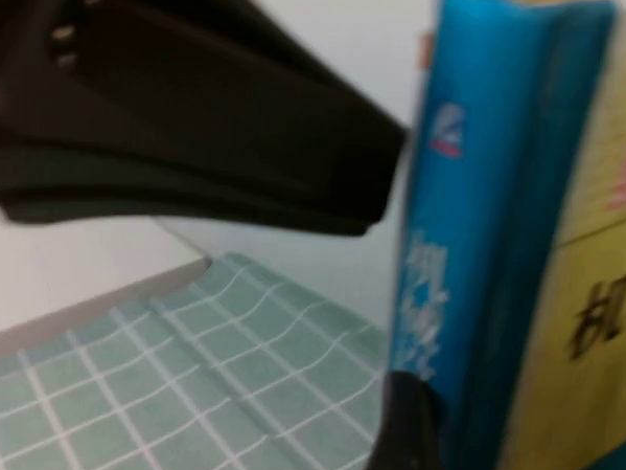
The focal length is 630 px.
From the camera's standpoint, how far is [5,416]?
1.402 ft

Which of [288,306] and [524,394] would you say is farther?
[288,306]

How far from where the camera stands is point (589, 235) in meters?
0.097

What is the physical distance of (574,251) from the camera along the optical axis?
9.7 cm

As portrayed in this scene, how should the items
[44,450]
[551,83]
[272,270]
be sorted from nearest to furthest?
[551,83], [44,450], [272,270]

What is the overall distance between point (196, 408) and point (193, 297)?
0.504 feet

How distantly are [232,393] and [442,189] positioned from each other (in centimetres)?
37.1

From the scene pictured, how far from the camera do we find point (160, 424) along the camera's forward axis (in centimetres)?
41.0

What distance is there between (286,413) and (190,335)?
12.7cm

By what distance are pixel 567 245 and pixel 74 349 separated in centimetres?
46.8

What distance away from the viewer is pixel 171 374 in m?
0.458

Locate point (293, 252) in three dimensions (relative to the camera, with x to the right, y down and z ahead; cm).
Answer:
(-1.7, 1.6, 54.9)

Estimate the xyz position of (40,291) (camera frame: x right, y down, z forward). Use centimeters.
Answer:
(-24.5, 5.1, 56.7)

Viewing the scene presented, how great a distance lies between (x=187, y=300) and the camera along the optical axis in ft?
1.825

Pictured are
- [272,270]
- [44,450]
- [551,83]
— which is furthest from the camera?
[272,270]

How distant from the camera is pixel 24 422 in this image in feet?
1.378

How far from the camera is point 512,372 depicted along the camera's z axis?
10.2 centimetres

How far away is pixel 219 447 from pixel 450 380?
317 mm

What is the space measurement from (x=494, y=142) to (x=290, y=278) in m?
0.479

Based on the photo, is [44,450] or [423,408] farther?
[44,450]

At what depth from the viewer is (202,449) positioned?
1.270ft

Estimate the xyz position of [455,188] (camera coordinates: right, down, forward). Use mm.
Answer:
(20, -6, 90)

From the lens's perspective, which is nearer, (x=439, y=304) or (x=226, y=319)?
(x=439, y=304)
